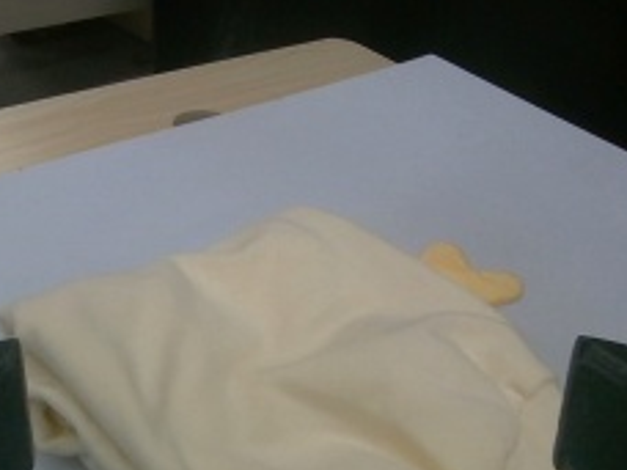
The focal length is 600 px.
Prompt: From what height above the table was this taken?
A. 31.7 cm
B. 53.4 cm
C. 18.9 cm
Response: C

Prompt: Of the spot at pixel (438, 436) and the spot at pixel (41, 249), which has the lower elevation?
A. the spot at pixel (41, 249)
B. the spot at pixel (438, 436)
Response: A

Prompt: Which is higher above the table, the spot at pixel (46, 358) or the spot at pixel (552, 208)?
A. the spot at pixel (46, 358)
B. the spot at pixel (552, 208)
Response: A

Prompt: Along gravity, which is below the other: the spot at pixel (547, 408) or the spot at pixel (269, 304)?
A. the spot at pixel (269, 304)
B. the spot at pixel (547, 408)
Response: A

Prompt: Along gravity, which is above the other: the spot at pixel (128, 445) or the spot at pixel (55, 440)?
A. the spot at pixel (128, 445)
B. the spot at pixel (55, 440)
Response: A

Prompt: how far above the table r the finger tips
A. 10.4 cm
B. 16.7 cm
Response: A

